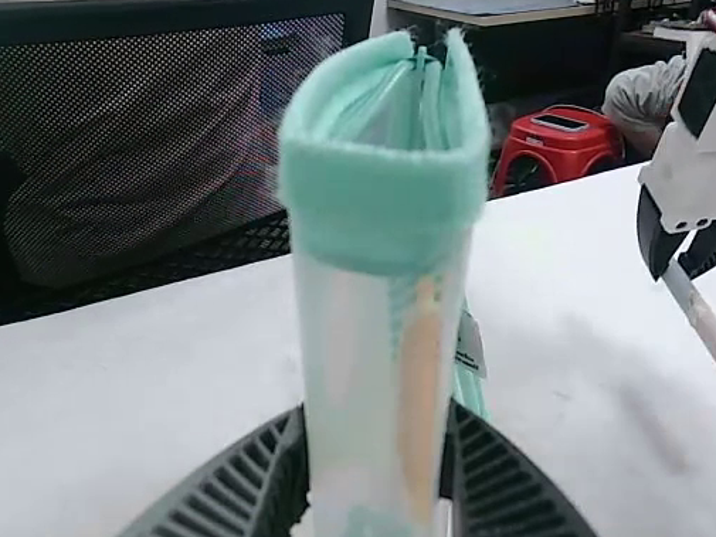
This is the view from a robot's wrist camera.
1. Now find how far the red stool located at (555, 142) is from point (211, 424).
2.048 m
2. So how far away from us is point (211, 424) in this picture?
0.372 m
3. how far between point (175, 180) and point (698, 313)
0.580 m
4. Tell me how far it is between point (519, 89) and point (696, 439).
2.635 m
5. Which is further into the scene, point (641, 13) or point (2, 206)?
Point (641, 13)
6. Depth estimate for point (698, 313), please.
0.344 m
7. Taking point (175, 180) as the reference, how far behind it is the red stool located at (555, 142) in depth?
1.456 m
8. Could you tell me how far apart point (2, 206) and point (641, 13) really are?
2.321 m
